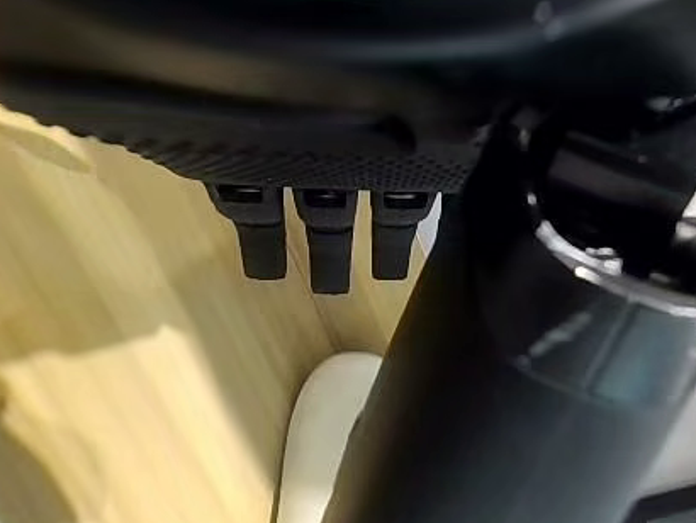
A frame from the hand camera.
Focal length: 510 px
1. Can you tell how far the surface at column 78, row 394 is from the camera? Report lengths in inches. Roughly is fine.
5 inches
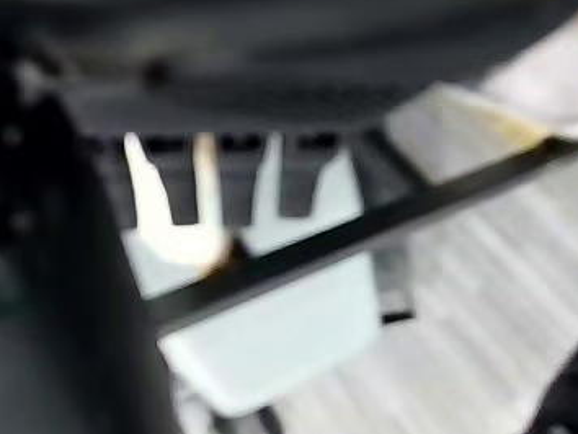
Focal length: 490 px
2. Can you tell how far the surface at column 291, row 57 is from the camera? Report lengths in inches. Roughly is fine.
2 inches
